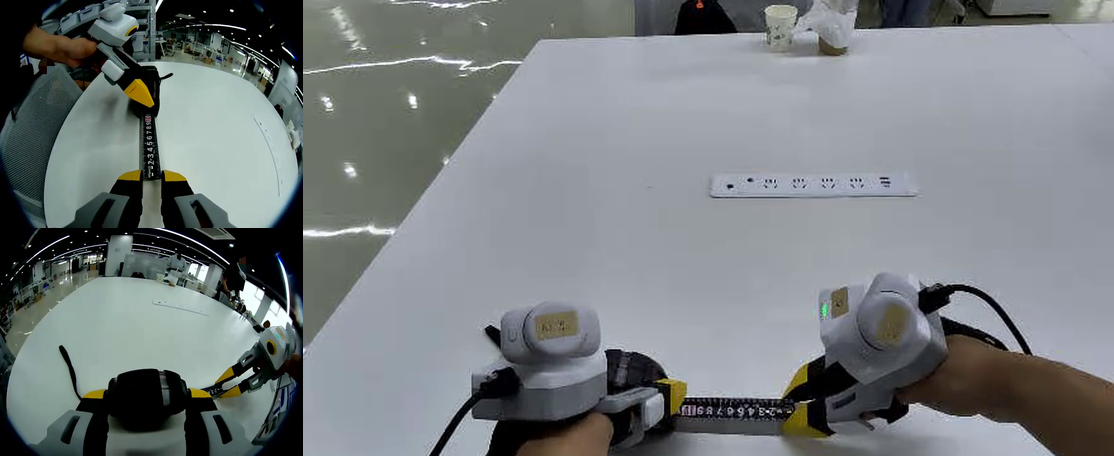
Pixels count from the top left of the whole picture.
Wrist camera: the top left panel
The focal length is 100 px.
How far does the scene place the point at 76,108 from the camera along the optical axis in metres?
0.23

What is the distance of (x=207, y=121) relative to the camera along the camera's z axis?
0.648ft

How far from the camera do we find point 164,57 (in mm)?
3144

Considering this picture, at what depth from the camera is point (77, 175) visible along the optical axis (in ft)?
0.37

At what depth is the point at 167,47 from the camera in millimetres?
3261

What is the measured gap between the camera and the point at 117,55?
0.14 m

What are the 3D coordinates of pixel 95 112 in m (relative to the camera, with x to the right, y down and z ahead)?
(-0.138, -0.021, 0.212)

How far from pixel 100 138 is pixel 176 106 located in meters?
0.17

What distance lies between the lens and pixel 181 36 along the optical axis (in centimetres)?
359.4

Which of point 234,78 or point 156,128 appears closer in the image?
point 156,128

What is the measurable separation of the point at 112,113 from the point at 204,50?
195.65 inches

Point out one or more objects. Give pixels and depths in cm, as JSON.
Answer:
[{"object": "black-numbered white tape blade", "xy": [149, 147], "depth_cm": 13.0}]

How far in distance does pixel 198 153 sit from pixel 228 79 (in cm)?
52.9

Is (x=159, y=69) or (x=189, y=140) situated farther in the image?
(x=159, y=69)

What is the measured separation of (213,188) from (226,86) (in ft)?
1.37

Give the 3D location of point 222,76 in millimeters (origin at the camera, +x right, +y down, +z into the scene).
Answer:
(389, -249, 423)

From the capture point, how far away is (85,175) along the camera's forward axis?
0.383 ft

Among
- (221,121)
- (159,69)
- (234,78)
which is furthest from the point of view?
(234,78)
